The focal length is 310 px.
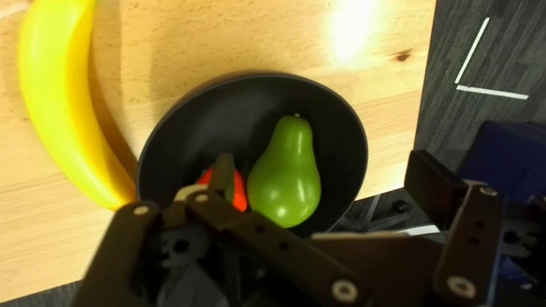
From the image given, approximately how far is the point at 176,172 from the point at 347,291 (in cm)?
24.2

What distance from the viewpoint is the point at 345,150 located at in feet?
0.947

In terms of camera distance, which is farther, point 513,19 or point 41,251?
point 513,19

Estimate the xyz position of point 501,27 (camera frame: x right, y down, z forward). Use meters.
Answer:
(0.864, -0.483, 1.188)

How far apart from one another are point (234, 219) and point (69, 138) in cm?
19.2

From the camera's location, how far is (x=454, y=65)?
121.4 cm

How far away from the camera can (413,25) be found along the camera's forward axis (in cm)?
30.0

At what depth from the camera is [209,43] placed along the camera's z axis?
256 millimetres

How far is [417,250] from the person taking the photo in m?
0.088

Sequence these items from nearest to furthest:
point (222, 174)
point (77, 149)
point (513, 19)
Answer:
point (222, 174) < point (77, 149) < point (513, 19)

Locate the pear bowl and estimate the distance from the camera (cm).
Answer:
(230, 106), 28.1 cm

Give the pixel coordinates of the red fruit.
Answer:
(242, 194)

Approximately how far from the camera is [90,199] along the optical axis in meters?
0.287

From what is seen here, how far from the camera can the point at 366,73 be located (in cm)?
31.1

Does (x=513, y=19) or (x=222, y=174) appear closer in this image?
(x=222, y=174)

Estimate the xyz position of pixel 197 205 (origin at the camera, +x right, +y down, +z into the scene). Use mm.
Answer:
(-26, 17, 106)

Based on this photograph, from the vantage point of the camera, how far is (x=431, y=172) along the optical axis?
0.135 meters

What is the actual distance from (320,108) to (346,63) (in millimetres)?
56

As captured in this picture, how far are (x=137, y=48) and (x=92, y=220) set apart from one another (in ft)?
0.551
